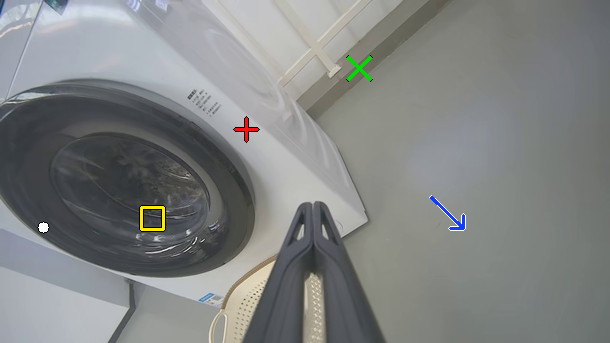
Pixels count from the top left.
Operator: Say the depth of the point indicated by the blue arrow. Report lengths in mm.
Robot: about 422 mm
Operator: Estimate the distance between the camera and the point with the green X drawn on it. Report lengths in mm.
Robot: about 1024 mm
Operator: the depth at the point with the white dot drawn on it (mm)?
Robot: about 444 mm
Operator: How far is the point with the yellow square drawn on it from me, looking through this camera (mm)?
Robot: about 543 mm
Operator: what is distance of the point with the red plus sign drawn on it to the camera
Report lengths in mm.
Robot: about 385 mm
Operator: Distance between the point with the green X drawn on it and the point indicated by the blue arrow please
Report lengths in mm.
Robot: about 822 mm
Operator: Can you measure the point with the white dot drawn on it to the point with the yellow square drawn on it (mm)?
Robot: about 196 mm
